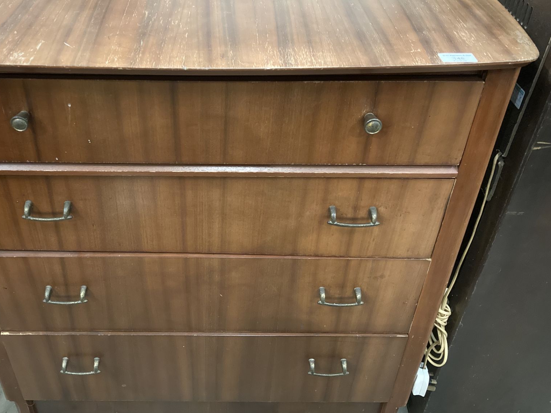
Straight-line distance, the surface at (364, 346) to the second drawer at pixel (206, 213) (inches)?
14.7 in
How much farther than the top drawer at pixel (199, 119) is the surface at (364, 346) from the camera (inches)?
9.7 in
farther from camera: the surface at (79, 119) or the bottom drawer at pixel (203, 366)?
the bottom drawer at pixel (203, 366)
